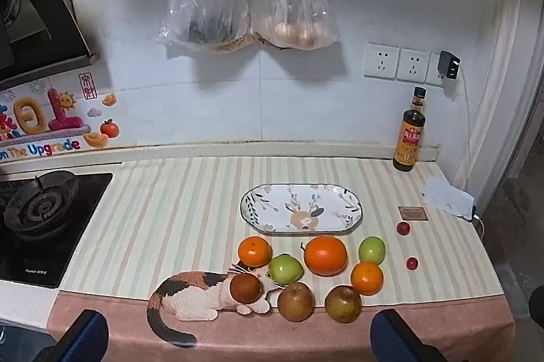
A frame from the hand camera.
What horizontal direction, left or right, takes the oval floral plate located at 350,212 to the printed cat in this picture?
left
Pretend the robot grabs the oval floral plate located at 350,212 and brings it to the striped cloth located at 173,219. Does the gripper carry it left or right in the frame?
left
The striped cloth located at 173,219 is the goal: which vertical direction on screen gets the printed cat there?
up
